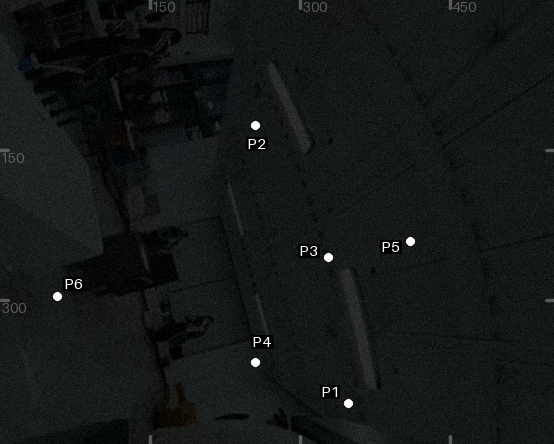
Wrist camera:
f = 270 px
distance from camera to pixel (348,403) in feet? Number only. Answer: 9.8
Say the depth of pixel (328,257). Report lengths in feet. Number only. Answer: 11.2
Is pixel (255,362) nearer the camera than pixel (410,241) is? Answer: No
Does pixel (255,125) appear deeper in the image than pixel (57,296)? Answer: Yes
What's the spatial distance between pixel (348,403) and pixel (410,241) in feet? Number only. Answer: 7.4
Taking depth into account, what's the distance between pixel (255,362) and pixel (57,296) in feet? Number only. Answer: 14.1
